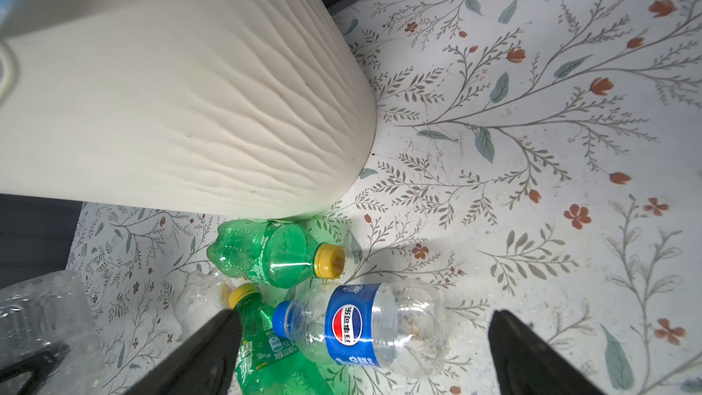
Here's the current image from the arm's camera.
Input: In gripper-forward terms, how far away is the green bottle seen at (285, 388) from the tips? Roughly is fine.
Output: 6cm.
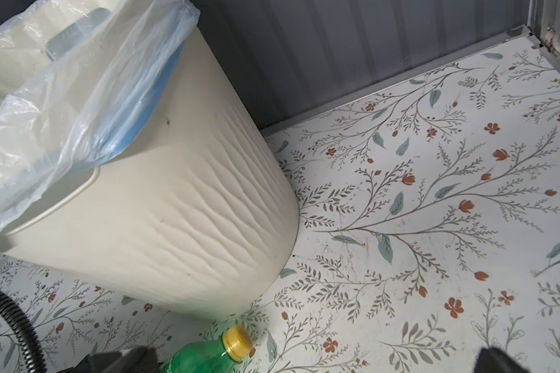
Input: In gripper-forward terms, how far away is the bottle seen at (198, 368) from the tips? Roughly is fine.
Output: 14cm.
